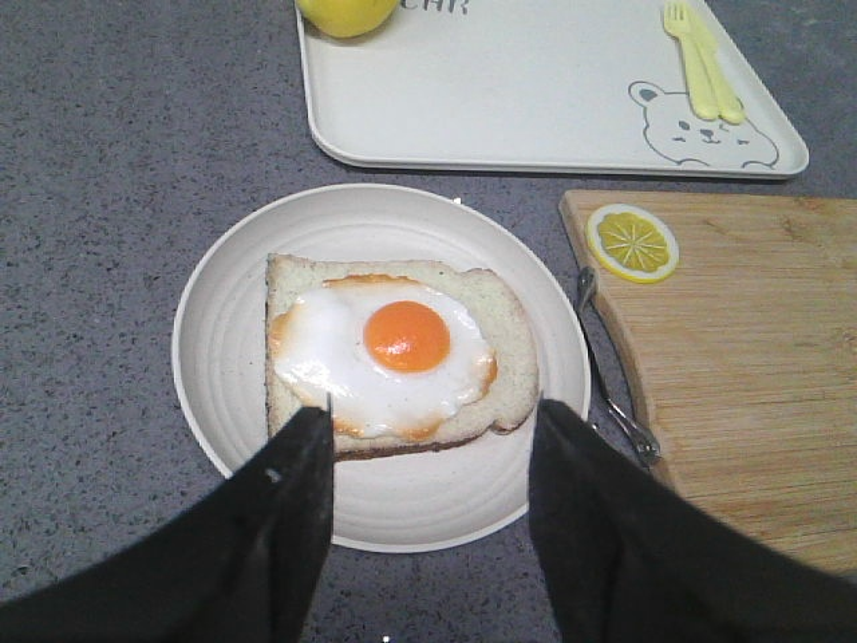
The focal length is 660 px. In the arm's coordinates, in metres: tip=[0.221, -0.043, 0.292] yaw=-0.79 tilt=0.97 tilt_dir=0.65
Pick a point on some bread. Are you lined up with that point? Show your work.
Bread: pixel (501, 411)
Going straight down, the gripper lands at: (319, 628)
Offset right in the picture ≈ 0.075 m
Offset up in the picture ≈ 0.094 m
Picture right, in the arm's axes = (cos(yaw), sin(yaw)) = (cos(-0.79), sin(-0.79)) = (0.704, -0.710)
Picture up, in the arm's axes = (-sin(yaw), cos(yaw)) = (0.710, 0.704)
Move = offset right × picture right + offset up × picture up = 0.075 × (0.704, -0.710) + 0.094 × (0.710, 0.704) = (0.120, 0.013) m
New position = tip + move = (0.221, -0.043) + (0.120, 0.013) = (0.341, -0.030) m
Distance to move = √(0.120² + 0.013²) = 0.121 m
Lined up (within 0.02 m)? 0.121 ≥ 0.02, so no
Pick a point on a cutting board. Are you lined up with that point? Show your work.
Cutting board: pixel (737, 348)
Going straight down, the gripper lands at: (319, 628)
Offset right in the picture ≈ 0.215 m
Offset up in the picture ≈ 0.149 m
Picture right, in the arm's axes = (cos(yaw), sin(yaw)) = (cos(-0.79), sin(-0.79)) = (0.704, -0.710)
Picture up, in the arm's axes = (-sin(yaw), cos(yaw)) = (0.710, 0.704)
Move = offset right × picture right + offset up × picture up = 0.215 × (0.704, -0.710) + 0.149 × (0.710, 0.704) = (0.257, -0.048) m
New position = tip + move = (0.221, -0.043) + (0.257, -0.048) = (0.478, -0.091) m
Distance to move = √(0.257² + (-0.048)²) = 0.261 m
Lined up (within 0.02 m)? 0.261 ≥ 0.02, so no
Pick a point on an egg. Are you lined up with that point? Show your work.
Egg: pixel (397, 351)
Going straight down, the gripper lands at: (319, 628)
Offset right in the picture ≈ 0.021 m
Offset up in the picture ≈ 0.113 m
Picture right, in the arm's axes = (cos(yaw), sin(yaw)) = (cos(-0.79), sin(-0.79)) = (0.704, -0.710)
Picture up, in the arm's axes = (-sin(yaw), cos(yaw)) = (0.710, 0.704)
Move = offset right × picture right + offset up × picture up = 0.021 × (0.704, -0.710) + 0.113 × (0.710, 0.704) = (0.095, 0.065) m
New position = tip + move = (0.221, -0.043) + (0.095, 0.065) = (0.316, 0.022) m
Distance to move = √(0.095² + 0.065²) = 0.115 m
Lined up (within 0.02 m)? 0.115 ≥ 0.02, so no
